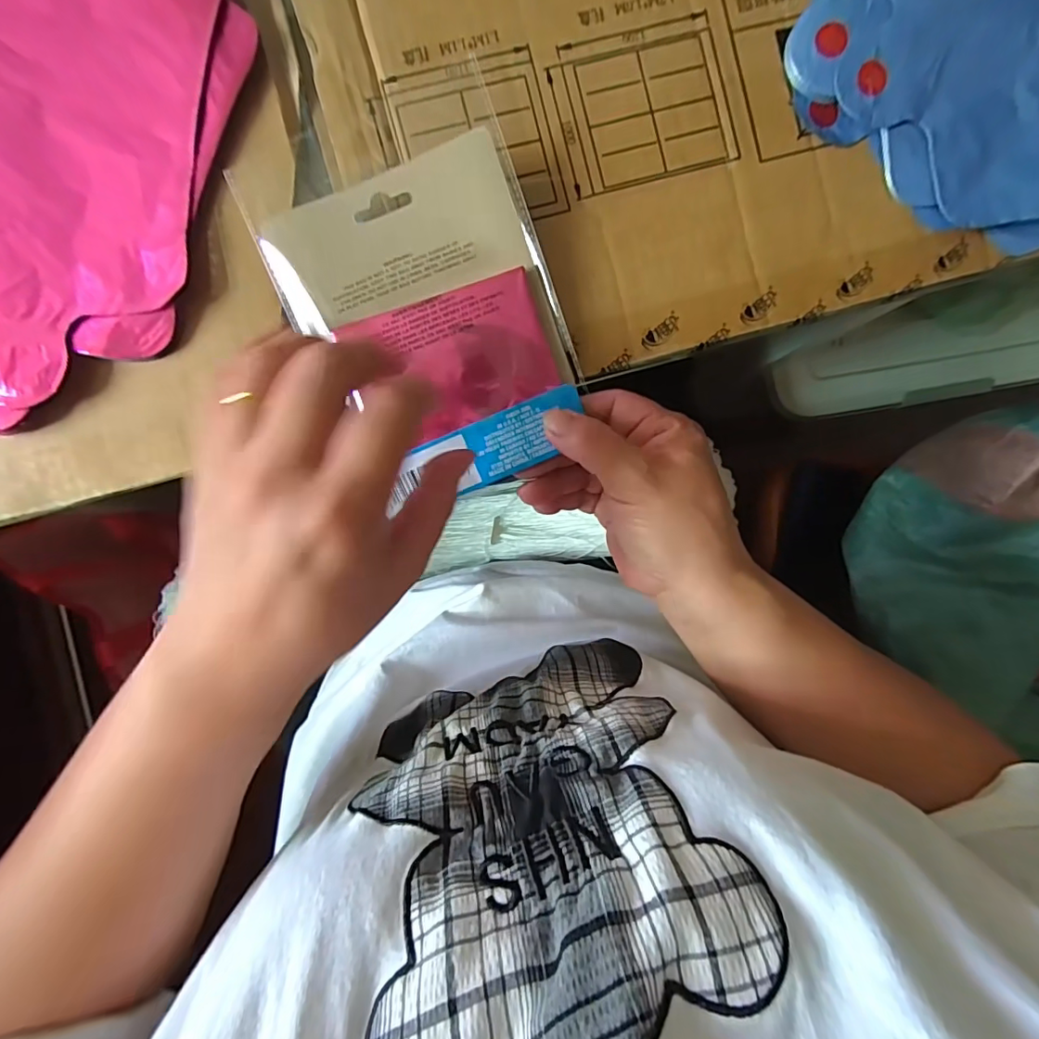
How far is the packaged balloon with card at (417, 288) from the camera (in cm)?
24.7
